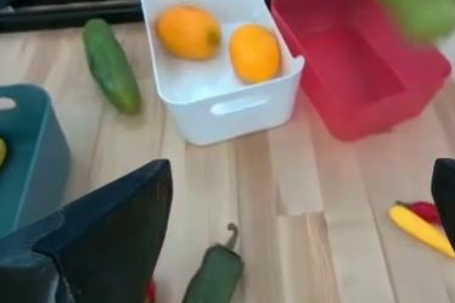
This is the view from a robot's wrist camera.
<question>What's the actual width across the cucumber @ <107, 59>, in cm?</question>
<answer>4 centimetres</answer>
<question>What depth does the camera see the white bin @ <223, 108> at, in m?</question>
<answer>0.37 metres</answer>
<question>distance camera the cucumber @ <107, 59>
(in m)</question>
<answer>0.45 metres</answer>
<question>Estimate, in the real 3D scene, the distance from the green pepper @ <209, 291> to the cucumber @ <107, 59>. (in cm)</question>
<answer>28 centimetres</answer>
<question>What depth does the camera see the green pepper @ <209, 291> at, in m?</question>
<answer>0.30 metres</answer>
